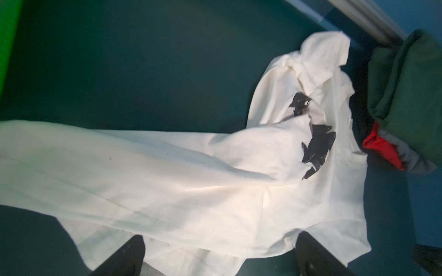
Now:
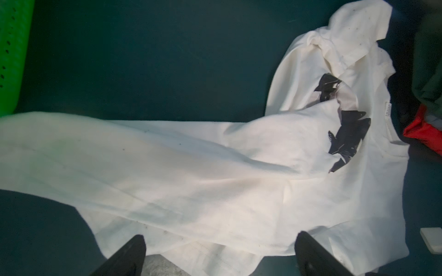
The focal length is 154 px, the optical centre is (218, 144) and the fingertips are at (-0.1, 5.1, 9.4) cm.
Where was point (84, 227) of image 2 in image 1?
[66, 238]
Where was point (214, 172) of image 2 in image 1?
[200, 180]
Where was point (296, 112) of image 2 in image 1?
[274, 125]
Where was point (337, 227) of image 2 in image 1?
[310, 229]
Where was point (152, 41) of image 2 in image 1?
[140, 55]
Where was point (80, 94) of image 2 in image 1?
[66, 103]
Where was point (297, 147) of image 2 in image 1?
[274, 157]
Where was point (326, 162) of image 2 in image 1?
[300, 170]
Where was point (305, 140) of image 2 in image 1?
[281, 150]
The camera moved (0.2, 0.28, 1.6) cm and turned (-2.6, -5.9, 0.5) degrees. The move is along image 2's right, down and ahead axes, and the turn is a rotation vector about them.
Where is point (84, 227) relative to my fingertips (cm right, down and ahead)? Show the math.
In image 1: (66, 238)
Lens distortion: small
Without the rotation = (66, 238) rotated by (2.6, 5.9, -0.5) degrees = (98, 222)
Parallax in x = 98 - 84 = 14 px
Pixels from centre = 98 - 218 = -120 px
Depth = (focal length · move right - pixels from centre · move ahead) / parallax = (154 · 0.2 - (-120) · 1.6) / 14 = (30.8 - (-192)) / 14 = 222.8 / 14 = 15.9 cm
Right of the camera ≈ -13.8 cm
Down from the camera ≈ 8.0 cm
Offset = (right, down, depth) - fingertips = (-13.8, 8.0, 15.9) - (-0.1, 5.1, 9.4) = (-13.7, 2.9, 6.5) cm
If I closed now, would that point be between the fingertips? no
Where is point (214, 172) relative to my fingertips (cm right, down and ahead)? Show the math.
In image 1: (200, 180)
Lens distortion: small
Without the rotation = (200, 180) rotated by (2.6, 5.9, -0.5) degrees = (216, 173)
Parallax in x = 216 - 214 = 2 px, too small to triangulate
Depth by eye ≈ 20.5 cm
Right of the camera ≈ -0.5 cm
Down from the camera ≈ 3.5 cm
Offset = (right, down, depth) - fingertips = (-0.5, 3.5, 20.5) - (-0.1, 5.1, 9.4) = (-0.4, -1.6, 11.1) cm
If I closed now, would that point be between the fingertips? no
